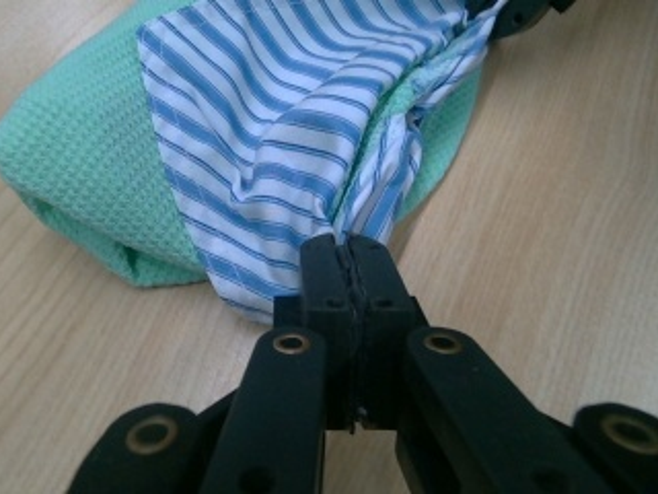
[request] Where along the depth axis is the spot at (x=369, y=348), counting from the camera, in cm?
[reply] 7.8 centimetres.
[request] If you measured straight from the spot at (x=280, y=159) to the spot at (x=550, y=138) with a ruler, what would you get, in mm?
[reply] 96 millimetres.
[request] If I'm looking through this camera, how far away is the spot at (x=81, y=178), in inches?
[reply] 4.5 inches.
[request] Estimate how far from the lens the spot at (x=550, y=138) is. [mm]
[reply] 155 millimetres.
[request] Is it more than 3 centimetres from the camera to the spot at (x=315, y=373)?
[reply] Yes.
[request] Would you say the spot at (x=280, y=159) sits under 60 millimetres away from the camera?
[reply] No.
